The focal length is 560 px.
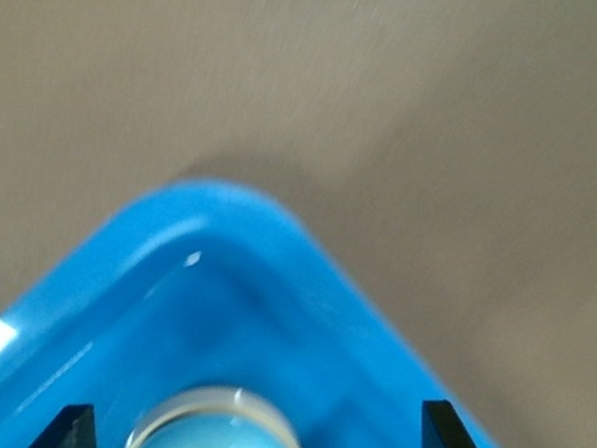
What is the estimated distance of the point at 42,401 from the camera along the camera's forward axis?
7.20 inches

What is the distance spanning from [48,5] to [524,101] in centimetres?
16.8

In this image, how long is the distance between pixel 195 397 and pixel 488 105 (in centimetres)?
14.4

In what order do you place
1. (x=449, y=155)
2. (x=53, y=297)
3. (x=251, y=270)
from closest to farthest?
(x=53, y=297) → (x=251, y=270) → (x=449, y=155)

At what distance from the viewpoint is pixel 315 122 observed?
0.192 metres

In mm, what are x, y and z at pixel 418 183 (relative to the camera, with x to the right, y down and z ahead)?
(43, -15, 199)

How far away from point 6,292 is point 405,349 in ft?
0.427

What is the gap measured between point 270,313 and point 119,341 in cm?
5.1

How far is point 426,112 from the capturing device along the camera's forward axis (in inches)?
7.75

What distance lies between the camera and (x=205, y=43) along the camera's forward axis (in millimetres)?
184

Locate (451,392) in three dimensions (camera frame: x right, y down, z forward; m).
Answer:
(0.057, 0.062, 0.207)

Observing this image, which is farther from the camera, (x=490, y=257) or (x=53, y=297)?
(x=490, y=257)

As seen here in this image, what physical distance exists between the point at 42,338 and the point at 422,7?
0.162 m

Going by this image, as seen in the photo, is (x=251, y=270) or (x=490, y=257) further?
(x=490, y=257)

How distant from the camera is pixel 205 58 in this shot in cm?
18.5

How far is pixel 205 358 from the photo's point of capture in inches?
7.50

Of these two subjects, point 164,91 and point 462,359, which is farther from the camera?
point 462,359

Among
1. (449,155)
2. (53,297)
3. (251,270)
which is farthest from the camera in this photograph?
(449,155)

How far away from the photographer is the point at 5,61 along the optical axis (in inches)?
6.92

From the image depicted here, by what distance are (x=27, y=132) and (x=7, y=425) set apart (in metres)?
0.096

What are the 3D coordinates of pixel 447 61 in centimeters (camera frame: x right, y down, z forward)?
(5.3, -5.8, 19.6)

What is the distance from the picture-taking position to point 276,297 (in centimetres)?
18.1

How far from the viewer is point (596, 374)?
8.46 inches
